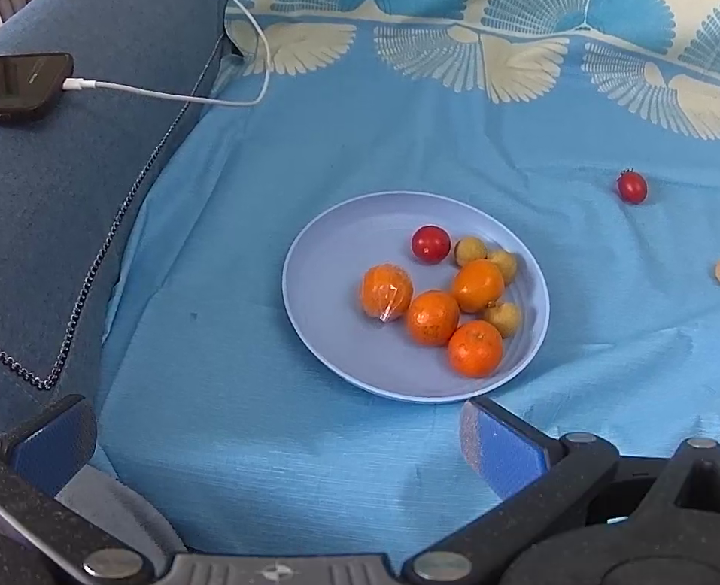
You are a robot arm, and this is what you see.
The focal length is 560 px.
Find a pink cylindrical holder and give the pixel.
I don't see a pink cylindrical holder.
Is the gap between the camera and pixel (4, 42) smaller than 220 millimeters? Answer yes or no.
no
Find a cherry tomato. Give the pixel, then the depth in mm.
(431, 243), 429 millimeters
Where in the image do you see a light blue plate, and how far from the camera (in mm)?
(335, 290), 411 millimeters
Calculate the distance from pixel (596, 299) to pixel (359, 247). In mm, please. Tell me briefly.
I'd say 199 millimeters.
